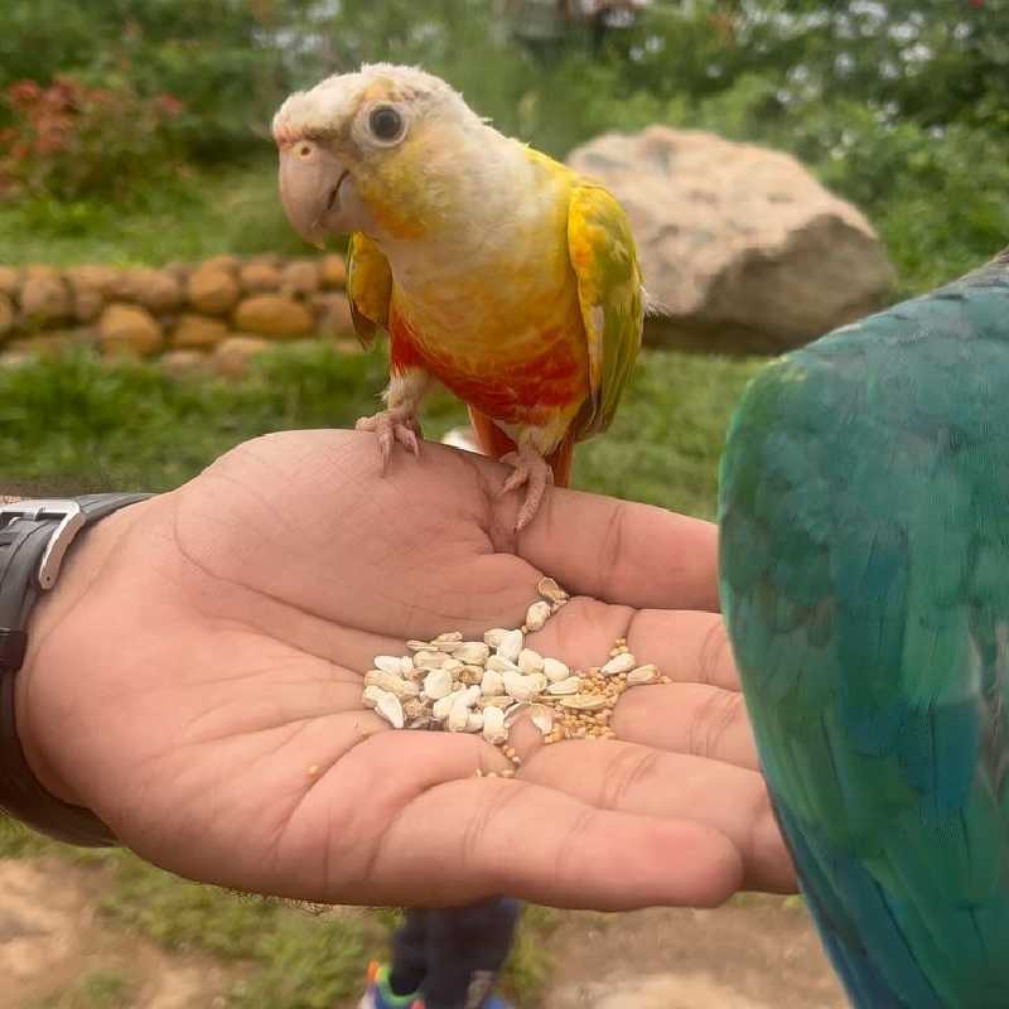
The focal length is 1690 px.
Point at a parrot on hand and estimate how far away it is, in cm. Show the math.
Position in the image: (467, 265)
Endpoints: (327, 80), (595, 431)
Size in pixels = √((595 - 327)² + (431 - 80)²) = 442 px
Physical size ≈ 11.1 cm
Distance = focal length × physical size / size in pixels = 1690 × 11.1 / 442 = 42.4 cm
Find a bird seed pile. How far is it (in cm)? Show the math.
Position in the image: (502, 684)
Endpoints: (366, 686), (669, 681)
Size in pixels = √((669 - 366)² + (686 - 681)²) = 303 px
Physical size ≈ 6.9 cm
Distance = focal length × physical size / size in pixels = 1690 × 6.9 / 303 = 38.5 cm
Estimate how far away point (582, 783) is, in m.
0.34
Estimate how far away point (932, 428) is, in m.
0.31
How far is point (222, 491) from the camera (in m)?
0.40
